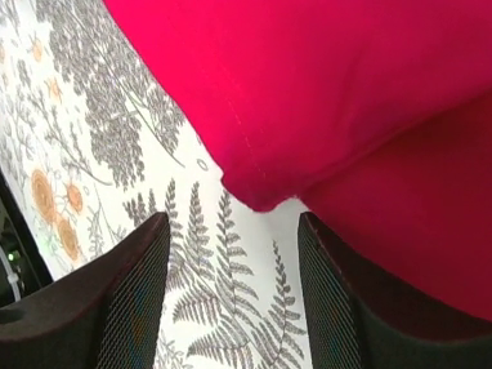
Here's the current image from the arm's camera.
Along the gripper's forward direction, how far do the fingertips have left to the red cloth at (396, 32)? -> 12 mm
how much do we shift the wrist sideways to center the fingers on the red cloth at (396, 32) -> right by 36 mm
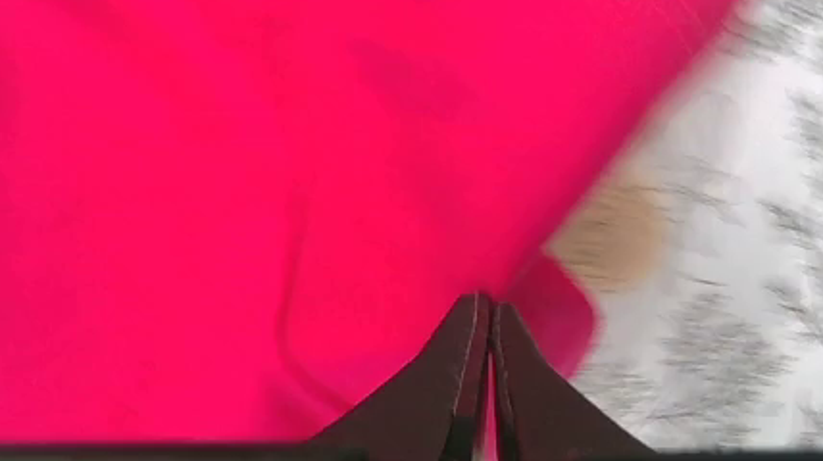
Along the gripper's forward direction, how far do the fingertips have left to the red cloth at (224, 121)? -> 86 mm
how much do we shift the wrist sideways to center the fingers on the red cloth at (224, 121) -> left by 80 mm
